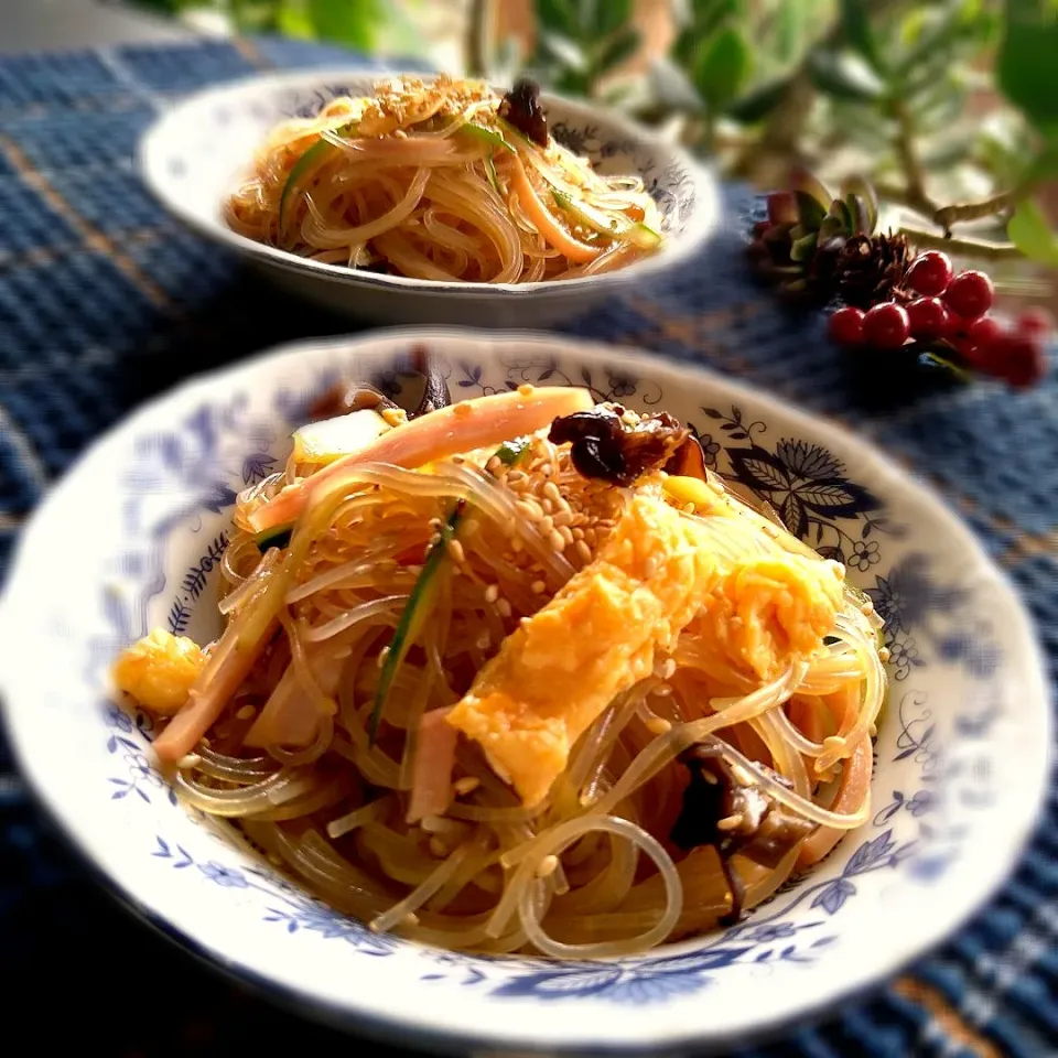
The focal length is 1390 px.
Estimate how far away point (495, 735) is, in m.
0.397
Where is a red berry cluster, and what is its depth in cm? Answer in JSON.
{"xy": [952, 323], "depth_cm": 39.3}
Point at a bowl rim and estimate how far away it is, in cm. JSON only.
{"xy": [403, 282], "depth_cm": 41.0}
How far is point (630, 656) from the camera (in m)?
0.400
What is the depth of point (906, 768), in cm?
45.8
